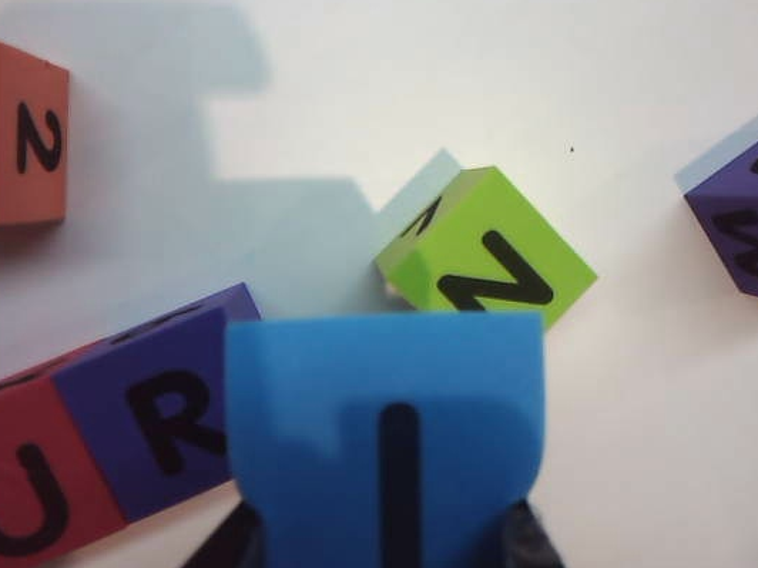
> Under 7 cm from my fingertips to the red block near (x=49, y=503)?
No
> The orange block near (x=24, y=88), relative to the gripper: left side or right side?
Left
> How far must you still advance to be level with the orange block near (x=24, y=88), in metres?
0.124 m
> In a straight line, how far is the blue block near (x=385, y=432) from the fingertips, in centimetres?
1.2 cm
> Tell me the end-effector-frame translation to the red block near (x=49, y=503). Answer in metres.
Left: 0.106 m, down: 0.073 m, forward: 0.063 m
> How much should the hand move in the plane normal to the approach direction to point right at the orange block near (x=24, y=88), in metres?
Left: 0.116 m, up: 0.030 m
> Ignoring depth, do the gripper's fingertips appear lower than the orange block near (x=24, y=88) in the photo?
Yes
